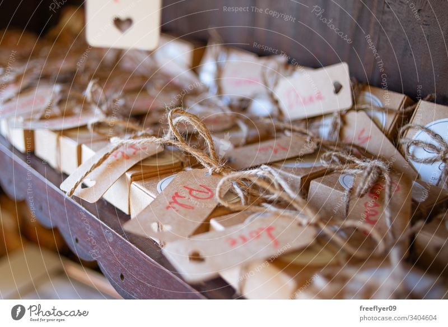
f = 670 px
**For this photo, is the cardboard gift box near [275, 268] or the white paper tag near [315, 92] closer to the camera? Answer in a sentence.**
That's the cardboard gift box.

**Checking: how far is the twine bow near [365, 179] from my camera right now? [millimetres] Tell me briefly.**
Maybe 383 mm.

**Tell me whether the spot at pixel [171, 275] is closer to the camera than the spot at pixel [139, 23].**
Yes

